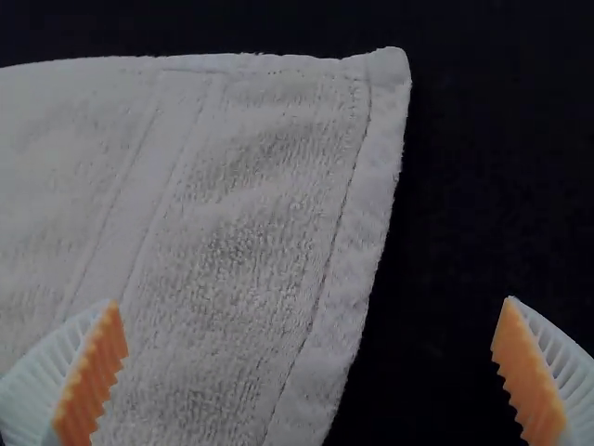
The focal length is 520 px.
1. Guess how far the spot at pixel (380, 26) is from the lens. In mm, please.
182 mm
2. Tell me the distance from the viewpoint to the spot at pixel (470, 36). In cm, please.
17.2 cm
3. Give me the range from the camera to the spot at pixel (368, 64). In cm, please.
16.8 cm
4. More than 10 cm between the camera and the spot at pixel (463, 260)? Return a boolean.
true
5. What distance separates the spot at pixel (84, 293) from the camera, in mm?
152 mm
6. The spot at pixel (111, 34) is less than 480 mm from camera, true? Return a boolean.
true
